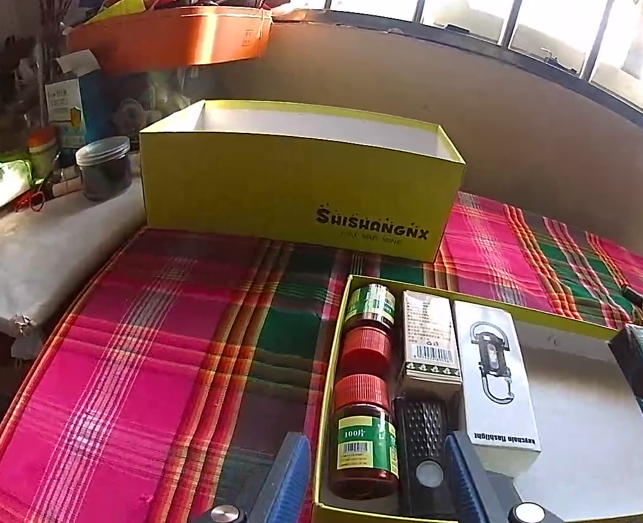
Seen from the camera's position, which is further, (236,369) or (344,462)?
(236,369)

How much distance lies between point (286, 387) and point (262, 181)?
6.66 inches

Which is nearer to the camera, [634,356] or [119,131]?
[634,356]

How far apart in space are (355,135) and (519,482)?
36.0 centimetres

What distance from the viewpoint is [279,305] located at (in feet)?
0.850

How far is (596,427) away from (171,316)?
0.303 m

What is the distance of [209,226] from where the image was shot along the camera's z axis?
12.93 inches

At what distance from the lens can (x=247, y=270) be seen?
289 millimetres

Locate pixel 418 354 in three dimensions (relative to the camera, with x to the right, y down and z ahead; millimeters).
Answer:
(50, 48, 186)

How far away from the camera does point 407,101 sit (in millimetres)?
541

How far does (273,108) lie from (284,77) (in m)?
0.202

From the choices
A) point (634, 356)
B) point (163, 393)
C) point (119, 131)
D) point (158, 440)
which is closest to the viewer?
point (634, 356)

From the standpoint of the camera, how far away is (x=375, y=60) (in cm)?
52.3

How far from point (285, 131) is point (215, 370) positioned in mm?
287

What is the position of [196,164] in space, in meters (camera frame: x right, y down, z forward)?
(-0.105, -0.084, 0.297)

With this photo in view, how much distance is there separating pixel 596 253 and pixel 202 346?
490 millimetres

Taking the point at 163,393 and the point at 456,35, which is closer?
the point at 163,393

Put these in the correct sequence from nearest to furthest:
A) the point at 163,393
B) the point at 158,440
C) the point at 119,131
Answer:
the point at 158,440
the point at 163,393
the point at 119,131

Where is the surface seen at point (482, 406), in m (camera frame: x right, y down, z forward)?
(0.078, 0.069, 0.161)

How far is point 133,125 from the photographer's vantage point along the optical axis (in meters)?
0.457

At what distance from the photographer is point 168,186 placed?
0.310m

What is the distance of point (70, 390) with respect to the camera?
7.32 inches

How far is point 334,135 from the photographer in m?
0.401
